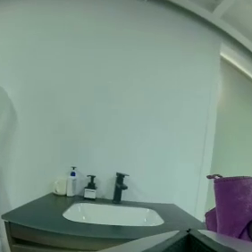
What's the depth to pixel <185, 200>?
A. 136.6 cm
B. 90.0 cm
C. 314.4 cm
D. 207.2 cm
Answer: B
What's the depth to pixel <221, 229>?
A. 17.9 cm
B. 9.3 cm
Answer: B
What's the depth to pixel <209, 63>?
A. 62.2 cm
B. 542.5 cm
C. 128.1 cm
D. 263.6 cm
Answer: C
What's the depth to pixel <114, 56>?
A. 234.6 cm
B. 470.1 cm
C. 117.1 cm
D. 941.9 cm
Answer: C
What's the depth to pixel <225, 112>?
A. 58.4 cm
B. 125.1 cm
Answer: B
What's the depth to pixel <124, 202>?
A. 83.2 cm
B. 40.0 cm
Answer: A
